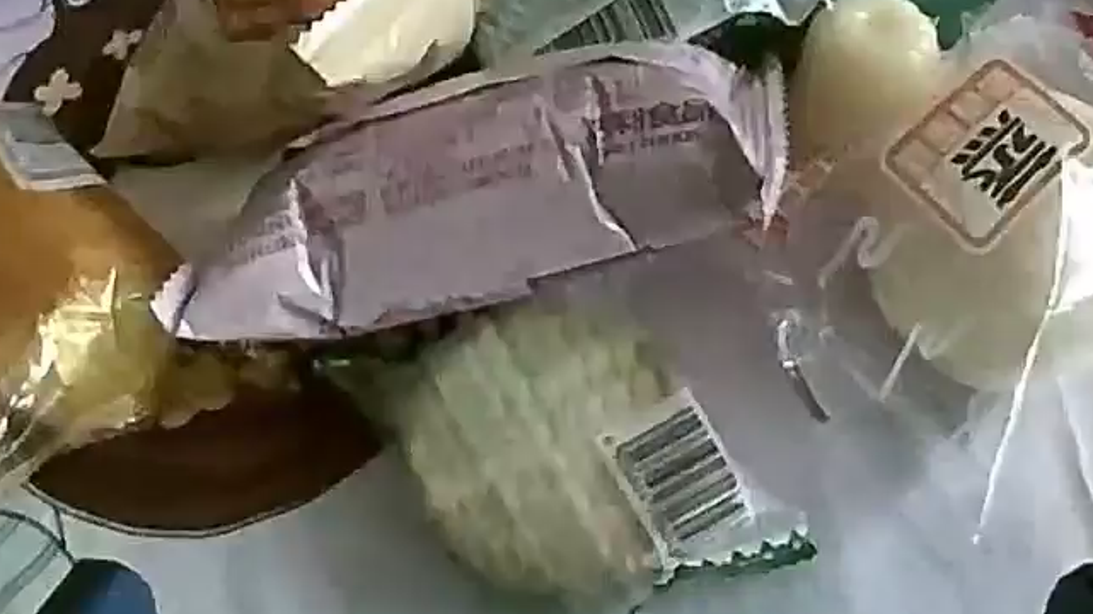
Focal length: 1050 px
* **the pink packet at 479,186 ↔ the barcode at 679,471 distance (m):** 0.056
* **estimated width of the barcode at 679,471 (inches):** 0.7
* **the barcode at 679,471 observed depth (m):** 0.169
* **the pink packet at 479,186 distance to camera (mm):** 164
